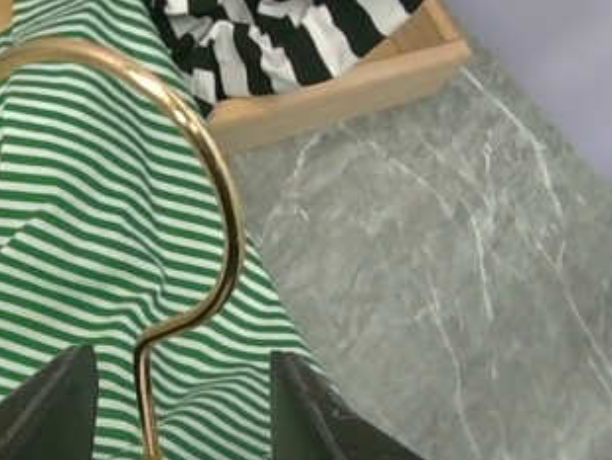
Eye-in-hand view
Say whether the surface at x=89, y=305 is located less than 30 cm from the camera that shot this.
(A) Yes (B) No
(B)
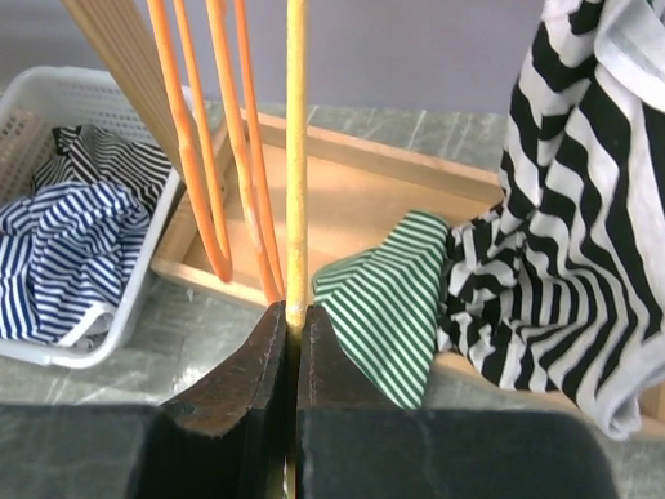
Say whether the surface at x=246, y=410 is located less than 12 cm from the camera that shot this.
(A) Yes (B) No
(A)
